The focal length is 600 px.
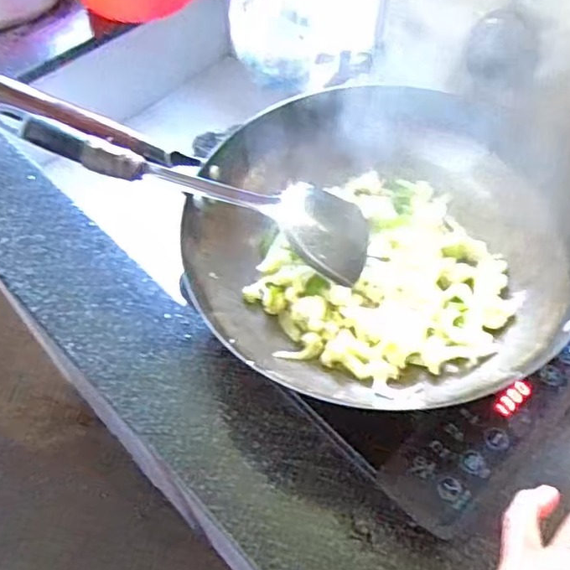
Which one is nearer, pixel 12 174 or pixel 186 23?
pixel 12 174

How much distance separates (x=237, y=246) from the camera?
0.557 m

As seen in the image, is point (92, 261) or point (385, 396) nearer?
point (385, 396)

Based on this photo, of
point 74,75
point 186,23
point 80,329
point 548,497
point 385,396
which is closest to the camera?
point 548,497

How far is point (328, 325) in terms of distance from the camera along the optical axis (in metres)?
0.505

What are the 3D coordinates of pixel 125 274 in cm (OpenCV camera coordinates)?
(-16.8, -1.1, 62.9)

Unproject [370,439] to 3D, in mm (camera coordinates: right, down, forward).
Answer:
(71, 128, 492)

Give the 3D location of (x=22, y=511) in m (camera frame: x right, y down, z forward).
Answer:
(-0.576, 0.497, 1.316)

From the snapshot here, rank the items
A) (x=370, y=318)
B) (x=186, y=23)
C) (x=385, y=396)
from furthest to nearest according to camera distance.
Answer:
1. (x=186, y=23)
2. (x=370, y=318)
3. (x=385, y=396)

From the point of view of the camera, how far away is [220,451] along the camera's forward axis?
53.2 centimetres

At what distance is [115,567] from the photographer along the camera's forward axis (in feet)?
4.342

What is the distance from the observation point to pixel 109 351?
0.585 meters

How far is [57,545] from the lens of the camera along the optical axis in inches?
51.63

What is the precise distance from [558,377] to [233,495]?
0.973 ft

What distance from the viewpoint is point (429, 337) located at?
50.5 cm

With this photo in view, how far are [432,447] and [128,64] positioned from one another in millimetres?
841

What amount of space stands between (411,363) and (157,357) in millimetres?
247

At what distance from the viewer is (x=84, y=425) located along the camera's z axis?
4.484ft

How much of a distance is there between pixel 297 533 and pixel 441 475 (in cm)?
12.8

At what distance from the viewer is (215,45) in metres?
1.114

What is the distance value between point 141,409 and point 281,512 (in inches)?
6.23

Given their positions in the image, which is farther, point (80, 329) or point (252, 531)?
point (80, 329)

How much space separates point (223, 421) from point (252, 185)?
214mm
